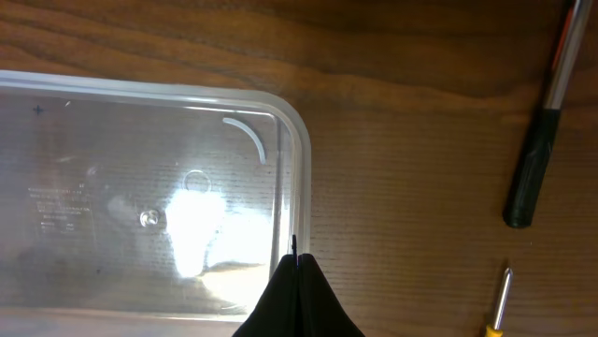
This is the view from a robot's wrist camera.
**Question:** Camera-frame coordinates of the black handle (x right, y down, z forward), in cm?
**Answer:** (15.3, 3.3, 20.7)

